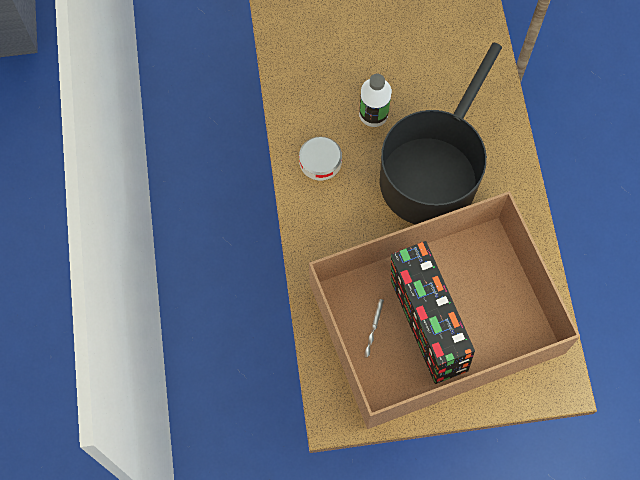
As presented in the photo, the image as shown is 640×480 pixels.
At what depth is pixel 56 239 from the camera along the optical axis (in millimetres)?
2730

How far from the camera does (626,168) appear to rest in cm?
280.5

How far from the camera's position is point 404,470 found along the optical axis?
8.266 ft

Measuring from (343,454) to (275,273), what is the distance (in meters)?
0.492

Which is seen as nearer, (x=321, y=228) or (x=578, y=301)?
(x=321, y=228)

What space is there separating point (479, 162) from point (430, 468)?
84.6 cm

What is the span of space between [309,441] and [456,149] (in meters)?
0.656

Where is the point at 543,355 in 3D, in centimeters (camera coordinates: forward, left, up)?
(190.0, -40.4, -20.9)

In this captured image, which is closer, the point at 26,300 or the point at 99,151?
the point at 99,151

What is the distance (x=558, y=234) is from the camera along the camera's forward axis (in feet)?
8.979

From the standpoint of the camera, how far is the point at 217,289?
2.682m

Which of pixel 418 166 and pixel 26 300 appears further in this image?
pixel 26 300

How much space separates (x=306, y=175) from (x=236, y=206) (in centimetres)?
69.5

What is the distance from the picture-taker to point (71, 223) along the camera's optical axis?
1.678m

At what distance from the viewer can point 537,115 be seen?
2861 mm

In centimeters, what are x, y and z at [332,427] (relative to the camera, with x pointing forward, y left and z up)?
(192.3, -2.3, -34.3)

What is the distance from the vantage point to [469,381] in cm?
186.0

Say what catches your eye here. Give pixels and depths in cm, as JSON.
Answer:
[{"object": "pot", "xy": [435, 157], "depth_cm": 211.4}, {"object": "box", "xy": [431, 312], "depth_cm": 183.1}]
